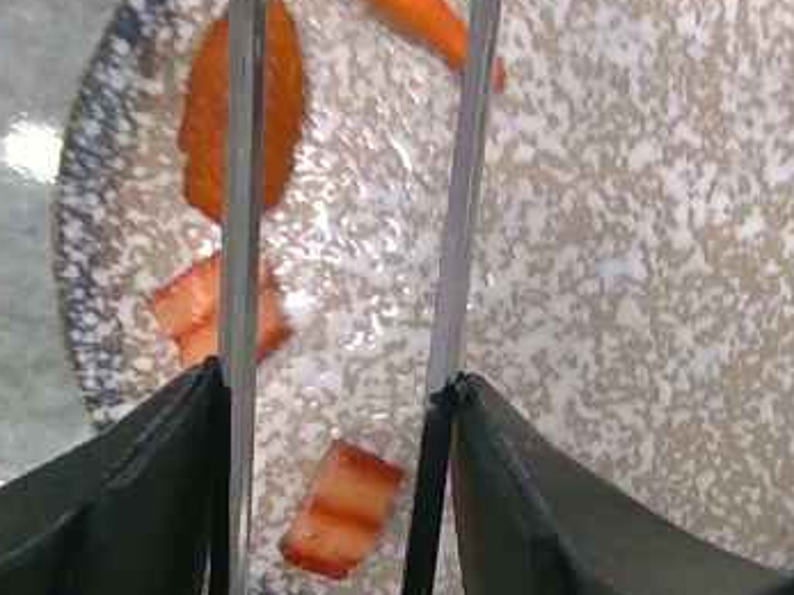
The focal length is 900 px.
Give me the width of the food at pixel <337, 527>, please. Answer in a sentence.
My estimate is 0.021 m.
Compute the real length of the food at pixel <337, 527>. Tell me briefly.
Roughly 0.034 m at its longest.
Need depth of the round silvery speckled plate from the camera. Answer in a sentence.
The camera is 0.265 m from the round silvery speckled plate.
